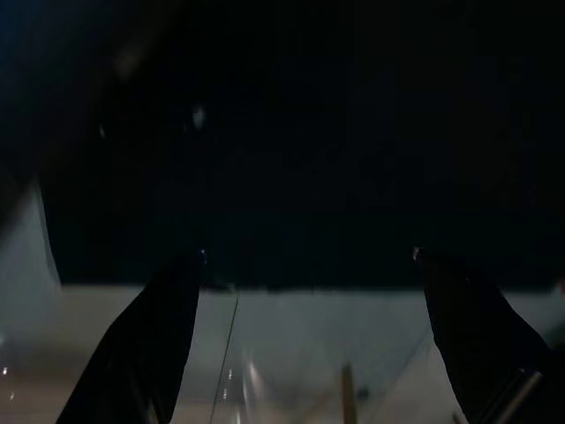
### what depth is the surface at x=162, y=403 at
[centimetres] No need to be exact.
8 centimetres.

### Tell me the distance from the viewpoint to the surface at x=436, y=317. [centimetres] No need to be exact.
10 centimetres from the camera.

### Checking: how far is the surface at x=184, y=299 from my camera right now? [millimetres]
Roughly 90 millimetres.

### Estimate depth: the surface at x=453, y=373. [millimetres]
About 87 millimetres.

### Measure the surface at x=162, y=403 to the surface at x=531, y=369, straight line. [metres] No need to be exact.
Looks like 0.07 metres.

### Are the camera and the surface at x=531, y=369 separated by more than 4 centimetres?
yep

